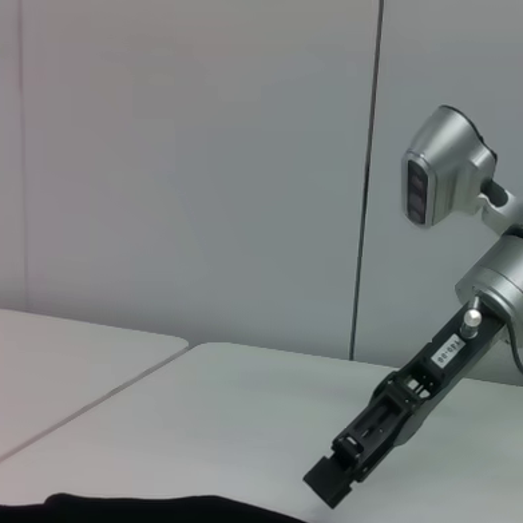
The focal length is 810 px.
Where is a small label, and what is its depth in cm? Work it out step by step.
Position in the image: (455, 344)
Endpoints: (436, 364), (460, 338)
Size in the image = √((460 − 436)² + (364 − 338)²) = 35 px
Actual size ≈ 2.0 cm
Depth = focal length × actual size ÷ size in the image = 810 × 2.0 ÷ 35 = 46.3 cm
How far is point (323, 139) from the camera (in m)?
0.806
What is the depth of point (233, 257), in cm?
85.8
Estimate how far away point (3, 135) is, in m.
0.878
